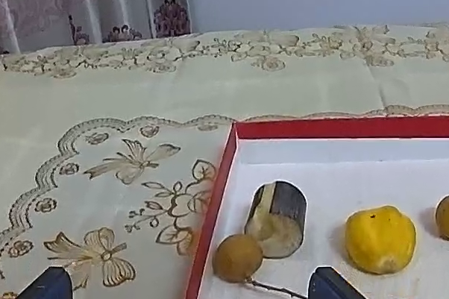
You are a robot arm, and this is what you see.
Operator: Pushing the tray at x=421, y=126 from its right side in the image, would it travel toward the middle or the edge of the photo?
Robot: The middle.
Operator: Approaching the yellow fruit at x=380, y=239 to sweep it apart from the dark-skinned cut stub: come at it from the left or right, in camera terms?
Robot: Left.
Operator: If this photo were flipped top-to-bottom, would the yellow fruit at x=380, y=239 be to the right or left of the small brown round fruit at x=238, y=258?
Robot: Right.
